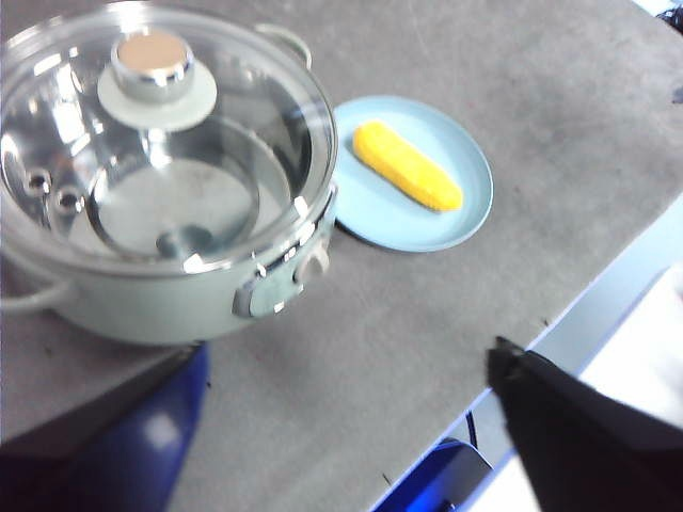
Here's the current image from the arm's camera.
### how far is it the point at (660, 159) to the steamer at (161, 309)
[mm]
626 millimetres

### which one closer to camera, the point at (641, 434) or the steamer at (161, 309)?
The point at (641, 434)

### Does the point at (660, 159) appear deeper in the image than the point at (176, 222)? True or false?
True

### So how far away from us is the point at (600, 217) in this picture in mm?
557 millimetres

